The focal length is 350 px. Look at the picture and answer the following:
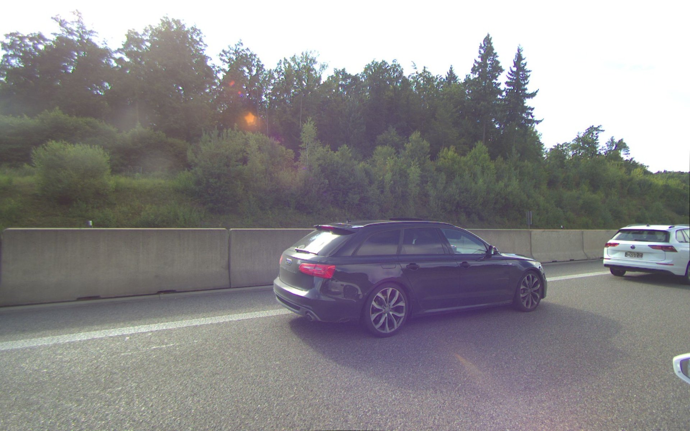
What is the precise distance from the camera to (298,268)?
4.19 metres

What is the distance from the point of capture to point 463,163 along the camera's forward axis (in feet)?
173

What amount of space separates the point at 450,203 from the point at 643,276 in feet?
105

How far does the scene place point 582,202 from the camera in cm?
5862

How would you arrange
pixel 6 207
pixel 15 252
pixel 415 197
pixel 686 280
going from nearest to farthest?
pixel 15 252
pixel 686 280
pixel 6 207
pixel 415 197

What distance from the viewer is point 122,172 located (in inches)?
1244

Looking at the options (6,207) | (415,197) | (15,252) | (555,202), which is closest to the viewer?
(15,252)

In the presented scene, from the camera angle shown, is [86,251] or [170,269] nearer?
[86,251]

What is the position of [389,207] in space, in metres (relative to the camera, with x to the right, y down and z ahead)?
(4.35, -1.08, 37.18)

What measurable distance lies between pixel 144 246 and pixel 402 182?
3652cm

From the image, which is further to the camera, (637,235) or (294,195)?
(294,195)

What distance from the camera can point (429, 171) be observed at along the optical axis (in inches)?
1767

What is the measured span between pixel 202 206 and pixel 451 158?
1324 inches

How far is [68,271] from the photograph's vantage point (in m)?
5.99

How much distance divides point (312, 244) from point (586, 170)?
88001 millimetres

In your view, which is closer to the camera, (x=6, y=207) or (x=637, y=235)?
(x=637, y=235)

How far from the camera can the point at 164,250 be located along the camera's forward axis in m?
6.71

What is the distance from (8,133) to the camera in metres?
30.0

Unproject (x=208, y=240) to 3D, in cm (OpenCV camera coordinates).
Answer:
(-281, 43, 714)

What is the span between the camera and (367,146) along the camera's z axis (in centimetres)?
6870

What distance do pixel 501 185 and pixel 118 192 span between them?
4185cm

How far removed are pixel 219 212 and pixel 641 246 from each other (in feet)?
85.7

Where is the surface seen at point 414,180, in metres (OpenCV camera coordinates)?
(7.26, -3.91, 38.51)
